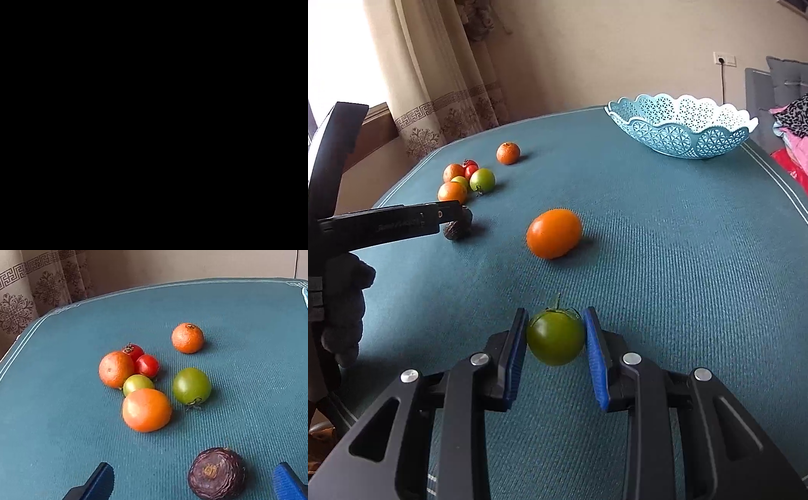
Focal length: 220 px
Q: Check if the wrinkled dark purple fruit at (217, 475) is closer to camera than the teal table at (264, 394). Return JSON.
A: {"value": true}
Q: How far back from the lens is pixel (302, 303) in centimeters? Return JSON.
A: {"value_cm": 36.4}
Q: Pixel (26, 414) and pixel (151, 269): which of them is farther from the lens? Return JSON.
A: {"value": "pixel (151, 269)"}
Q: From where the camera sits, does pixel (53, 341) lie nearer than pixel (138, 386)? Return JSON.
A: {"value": false}
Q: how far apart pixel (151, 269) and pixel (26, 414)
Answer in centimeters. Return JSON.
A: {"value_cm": 137.6}
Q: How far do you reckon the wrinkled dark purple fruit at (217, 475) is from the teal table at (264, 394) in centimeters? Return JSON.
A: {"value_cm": 11.1}
